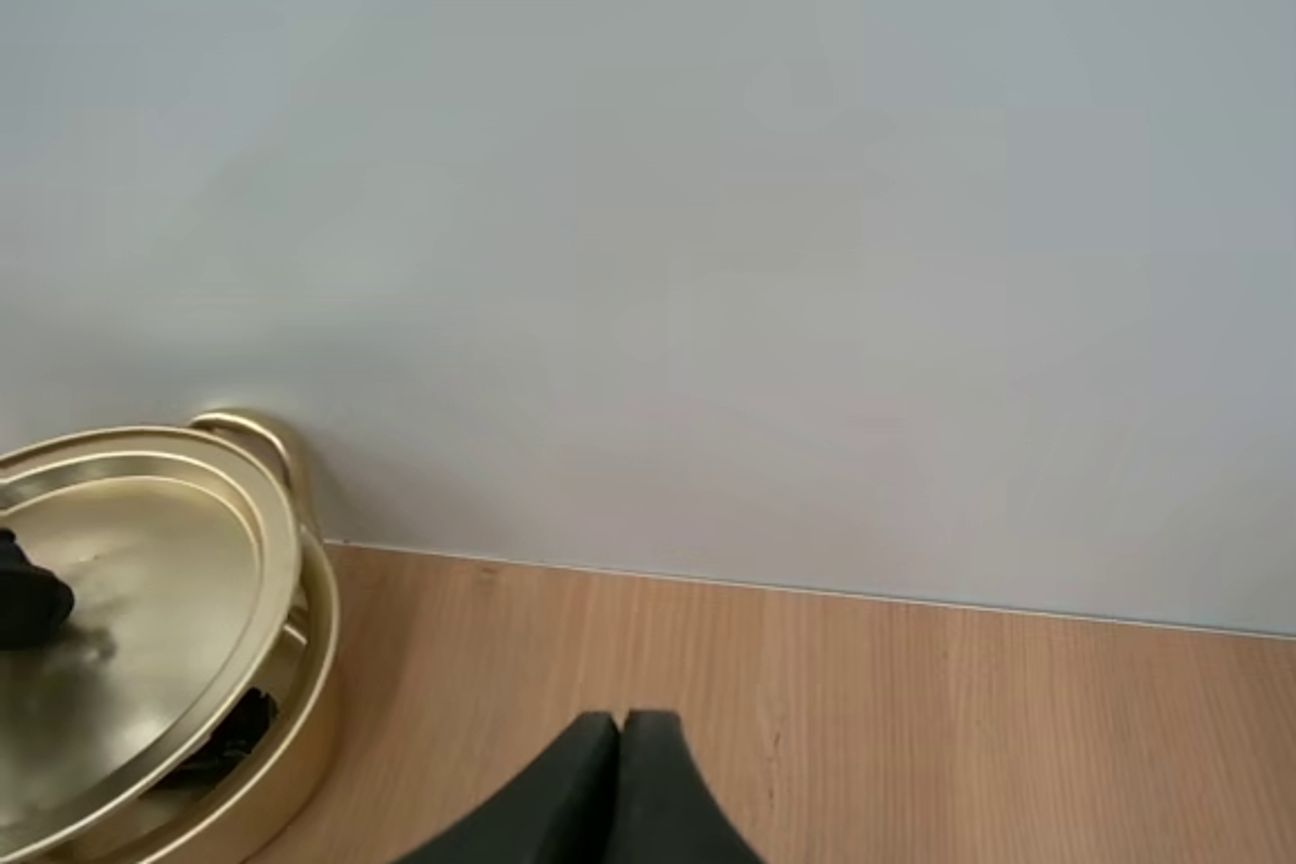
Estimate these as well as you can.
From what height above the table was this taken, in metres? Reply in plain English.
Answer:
The camera is at 0.342 m.
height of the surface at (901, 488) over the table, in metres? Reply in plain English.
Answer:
Its height is 0.079 m.
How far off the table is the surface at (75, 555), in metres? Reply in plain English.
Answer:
It's 0.079 m up.
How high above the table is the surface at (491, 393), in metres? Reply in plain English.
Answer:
It's 0.113 m up.
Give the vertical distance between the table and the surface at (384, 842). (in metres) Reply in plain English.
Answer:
It's 0.000 m up.
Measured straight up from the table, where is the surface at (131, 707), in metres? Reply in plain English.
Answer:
It's 0.077 m up.
